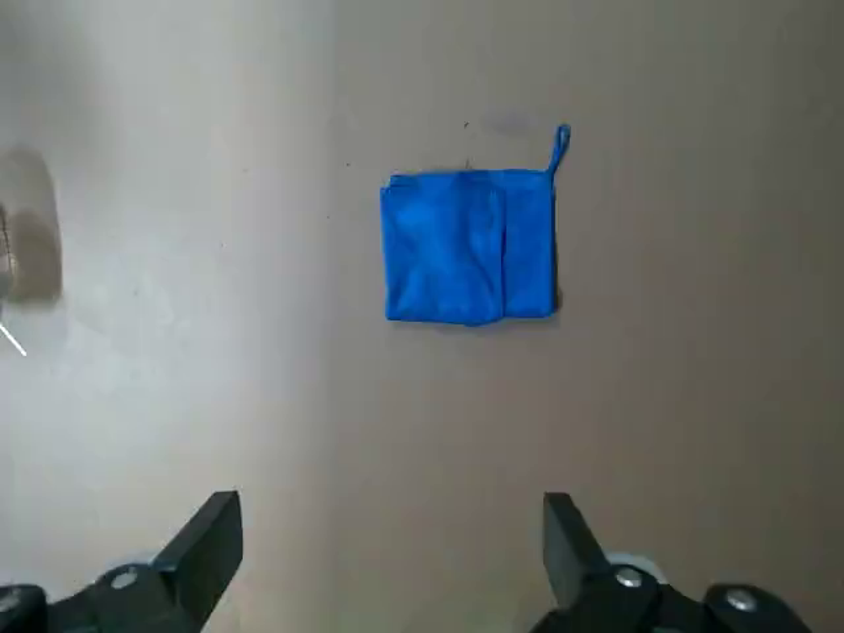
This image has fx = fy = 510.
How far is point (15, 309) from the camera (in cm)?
55.0
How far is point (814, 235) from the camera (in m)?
0.50
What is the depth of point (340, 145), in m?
0.50
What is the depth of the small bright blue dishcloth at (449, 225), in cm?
50.4
